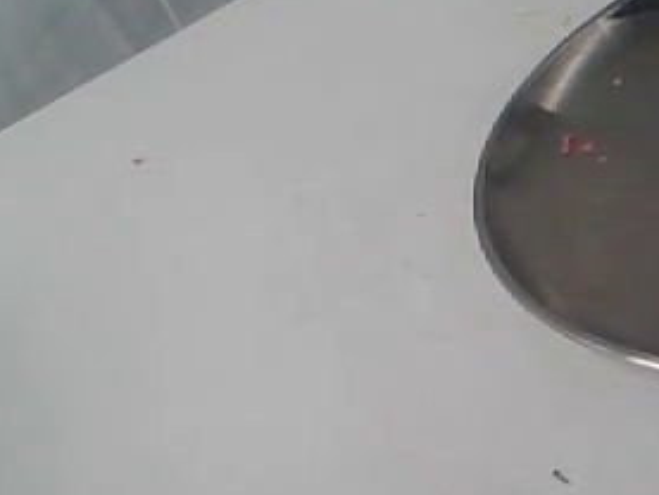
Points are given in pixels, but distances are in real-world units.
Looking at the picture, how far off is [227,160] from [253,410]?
0.634 ft

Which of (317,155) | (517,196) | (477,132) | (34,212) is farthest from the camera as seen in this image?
(34,212)

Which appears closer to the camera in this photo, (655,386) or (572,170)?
(655,386)

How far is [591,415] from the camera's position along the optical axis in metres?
0.34

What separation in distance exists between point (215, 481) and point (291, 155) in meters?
0.20

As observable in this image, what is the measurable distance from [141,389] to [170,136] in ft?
0.68

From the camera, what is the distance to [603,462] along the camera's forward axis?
32.5 centimetres

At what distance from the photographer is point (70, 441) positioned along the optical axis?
1.481 ft

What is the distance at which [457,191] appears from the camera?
0.47 m

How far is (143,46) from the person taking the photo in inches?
33.33

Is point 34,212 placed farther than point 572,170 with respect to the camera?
Yes

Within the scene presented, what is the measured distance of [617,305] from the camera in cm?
36.2

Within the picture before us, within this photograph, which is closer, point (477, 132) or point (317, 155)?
point (477, 132)

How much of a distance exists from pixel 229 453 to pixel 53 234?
22.9 centimetres

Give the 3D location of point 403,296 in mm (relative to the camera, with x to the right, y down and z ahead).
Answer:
(27, 18, 429)

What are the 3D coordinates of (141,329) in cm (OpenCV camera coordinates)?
(-7.6, 3.4, 49.1)

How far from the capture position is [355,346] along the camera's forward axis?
0.42 m

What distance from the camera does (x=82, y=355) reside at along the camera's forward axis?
19.55 inches

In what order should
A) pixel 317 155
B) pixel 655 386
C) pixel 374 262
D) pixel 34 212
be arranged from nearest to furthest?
pixel 655 386
pixel 374 262
pixel 317 155
pixel 34 212

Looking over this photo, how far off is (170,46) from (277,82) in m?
0.13

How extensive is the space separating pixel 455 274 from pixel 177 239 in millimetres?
161

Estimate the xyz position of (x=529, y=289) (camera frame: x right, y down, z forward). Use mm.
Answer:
(65, 13, 374)

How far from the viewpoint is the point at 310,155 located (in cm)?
54.7
